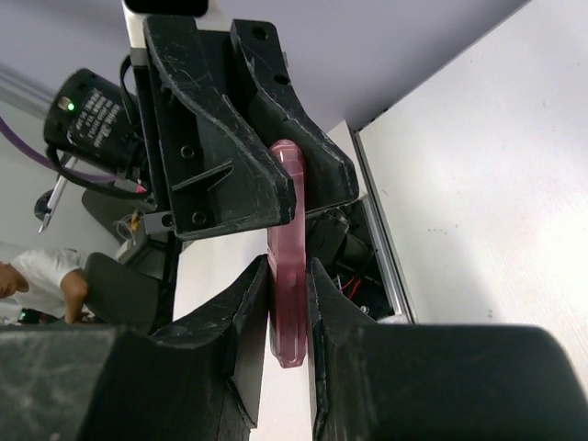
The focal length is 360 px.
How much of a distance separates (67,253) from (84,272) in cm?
14.6

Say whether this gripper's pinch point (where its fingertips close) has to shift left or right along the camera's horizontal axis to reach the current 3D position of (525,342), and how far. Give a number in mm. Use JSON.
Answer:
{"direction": "right", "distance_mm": 27}

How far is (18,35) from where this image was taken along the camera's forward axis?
20.14 inches

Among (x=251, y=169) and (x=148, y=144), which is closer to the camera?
(x=251, y=169)

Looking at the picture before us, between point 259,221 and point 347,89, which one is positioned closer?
point 259,221

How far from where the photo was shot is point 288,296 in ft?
0.408

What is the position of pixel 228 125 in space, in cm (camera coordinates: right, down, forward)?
(-2.5, -3.1, 12.0)

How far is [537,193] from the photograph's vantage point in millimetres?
407

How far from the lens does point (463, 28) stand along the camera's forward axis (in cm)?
58.0

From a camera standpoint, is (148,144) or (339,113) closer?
(148,144)

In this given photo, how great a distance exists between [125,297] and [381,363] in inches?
77.86

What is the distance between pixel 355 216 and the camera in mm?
584

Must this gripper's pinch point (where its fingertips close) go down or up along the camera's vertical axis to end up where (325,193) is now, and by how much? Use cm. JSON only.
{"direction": "up", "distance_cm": 2.7}

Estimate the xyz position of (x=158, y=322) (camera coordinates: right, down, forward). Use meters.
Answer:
(-0.761, 0.552, 1.902)

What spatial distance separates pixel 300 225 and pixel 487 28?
0.632 metres

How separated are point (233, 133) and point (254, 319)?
0.194ft

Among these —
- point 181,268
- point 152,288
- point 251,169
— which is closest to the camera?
point 251,169

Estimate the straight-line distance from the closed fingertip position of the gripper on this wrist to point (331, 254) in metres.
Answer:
0.307

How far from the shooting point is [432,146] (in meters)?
0.538

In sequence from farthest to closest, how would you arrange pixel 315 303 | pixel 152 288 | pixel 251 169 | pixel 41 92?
pixel 152 288, pixel 41 92, pixel 251 169, pixel 315 303

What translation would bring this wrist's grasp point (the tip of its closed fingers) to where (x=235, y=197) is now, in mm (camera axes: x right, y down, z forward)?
(-18, -26, -19)

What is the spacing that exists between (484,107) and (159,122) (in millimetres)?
482

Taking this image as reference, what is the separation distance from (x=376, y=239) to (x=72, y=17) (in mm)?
536

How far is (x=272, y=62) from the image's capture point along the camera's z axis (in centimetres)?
16.2

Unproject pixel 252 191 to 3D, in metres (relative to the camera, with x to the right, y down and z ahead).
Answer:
(-0.016, -0.008, 0.116)

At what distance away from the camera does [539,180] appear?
410 mm

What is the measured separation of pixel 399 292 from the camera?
47.9cm
